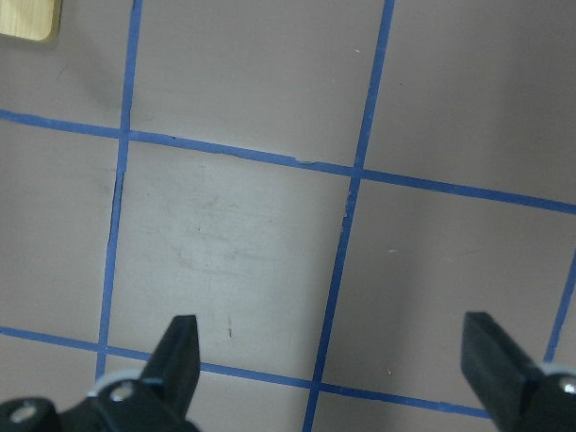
Q: Estimate the camera's range to the point at (569, 72).
[A] 84.1 cm [B] 41.5 cm
A: [B]
Q: Estimate the camera's range to the point at (469, 344).
[A] 13.6 cm [B] 8.0 cm
A: [A]
Q: Estimate the camera's range to the point at (30, 186).
[A] 159.5 cm [B] 86.2 cm [C] 46.6 cm [D] 25.2 cm
A: [C]
Q: Estimate the camera's range to the point at (310, 75).
[A] 43.0 cm [B] 10.4 cm [C] 87.5 cm [D] 21.2 cm
A: [A]
Q: Estimate the camera's range to the point at (305, 367).
[A] 48.2 cm [B] 25.9 cm
A: [A]
